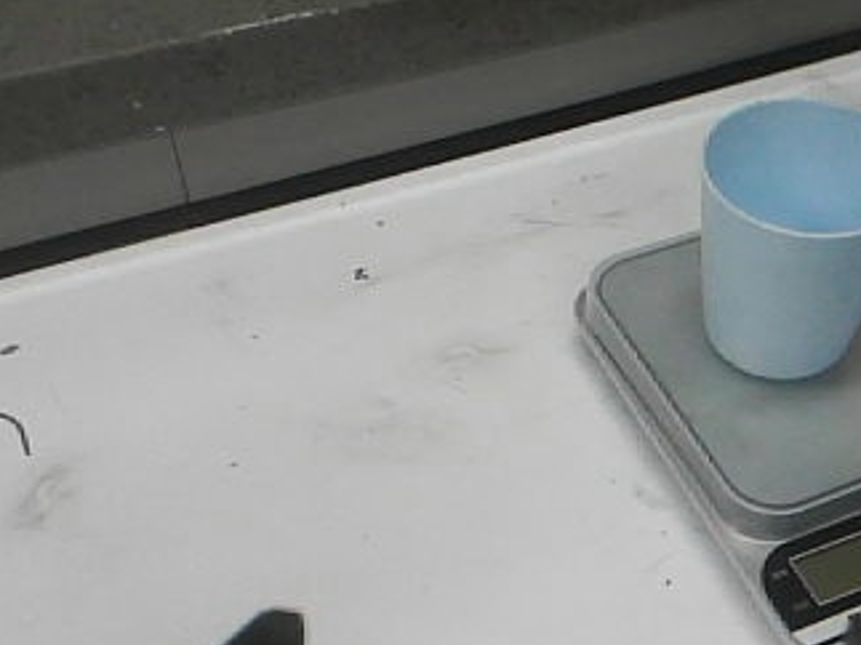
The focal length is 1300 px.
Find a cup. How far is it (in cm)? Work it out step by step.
Pixel: (811, 185)
Edge pixels: (809, 99), (809, 374)
Size in the image = 374 - 99 = 275 px
True size ≈ 9.9 cm
Depth = focal length · true size / size in the image = 1300 · 9.9 / 275 = 46.8 cm
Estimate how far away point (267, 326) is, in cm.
55.7
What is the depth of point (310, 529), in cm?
48.6
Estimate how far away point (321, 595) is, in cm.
46.6
